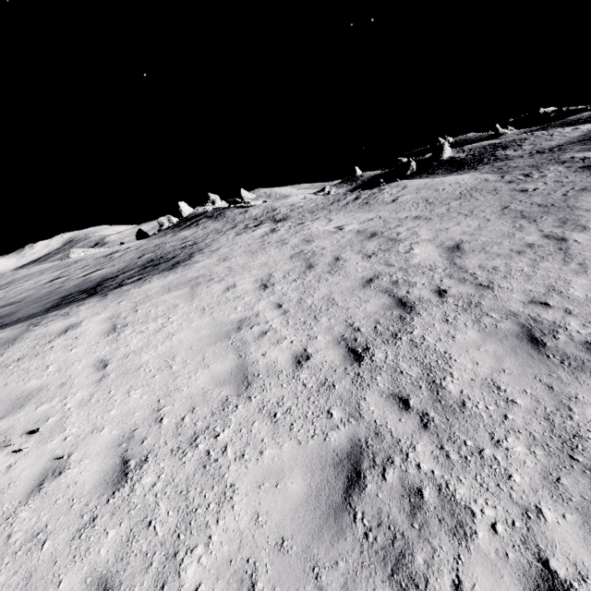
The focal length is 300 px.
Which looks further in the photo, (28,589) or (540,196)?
(540,196)

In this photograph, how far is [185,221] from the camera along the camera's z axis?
136ft

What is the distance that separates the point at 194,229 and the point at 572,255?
27730 millimetres

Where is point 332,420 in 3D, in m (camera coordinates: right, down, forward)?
(0.56, 1.87, 4.42)

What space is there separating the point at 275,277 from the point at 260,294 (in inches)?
50.2

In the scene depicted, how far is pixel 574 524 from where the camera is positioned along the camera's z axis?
2.93m

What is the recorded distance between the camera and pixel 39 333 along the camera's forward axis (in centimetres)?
721

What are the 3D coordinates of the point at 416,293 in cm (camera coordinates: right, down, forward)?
(311, -6, 757)

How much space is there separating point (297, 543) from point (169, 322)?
577 cm

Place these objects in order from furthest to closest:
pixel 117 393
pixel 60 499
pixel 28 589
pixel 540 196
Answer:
pixel 540 196, pixel 117 393, pixel 60 499, pixel 28 589

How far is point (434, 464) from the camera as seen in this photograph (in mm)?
3641

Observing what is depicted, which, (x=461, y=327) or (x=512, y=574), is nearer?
(x=512, y=574)

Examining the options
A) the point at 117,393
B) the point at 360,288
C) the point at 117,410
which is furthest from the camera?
the point at 360,288

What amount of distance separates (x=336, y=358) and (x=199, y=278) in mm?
6452

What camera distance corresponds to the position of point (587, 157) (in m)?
20.7

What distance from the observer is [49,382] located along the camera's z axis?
228 inches

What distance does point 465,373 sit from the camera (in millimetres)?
4848

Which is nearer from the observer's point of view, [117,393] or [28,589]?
[28,589]

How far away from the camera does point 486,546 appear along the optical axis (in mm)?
2879

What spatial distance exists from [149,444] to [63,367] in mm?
3249

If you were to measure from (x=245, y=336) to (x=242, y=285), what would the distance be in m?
2.90

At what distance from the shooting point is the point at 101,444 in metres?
4.50

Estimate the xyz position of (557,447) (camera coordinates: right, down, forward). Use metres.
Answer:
(3.19, 1.85, 3.60)
